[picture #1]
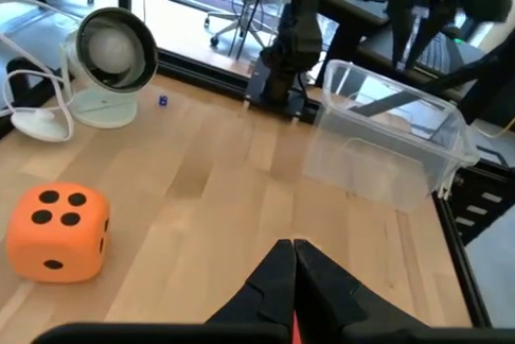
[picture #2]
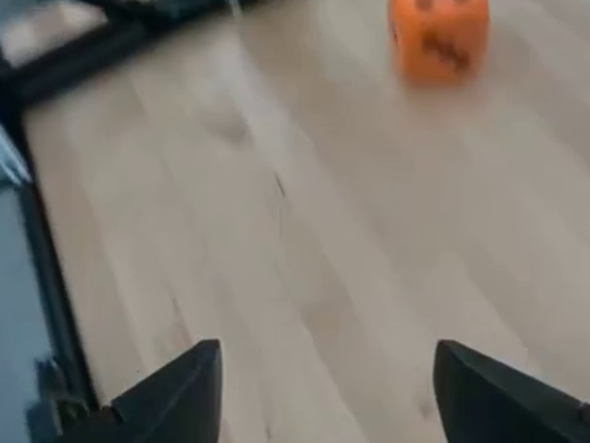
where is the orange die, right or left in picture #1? Left
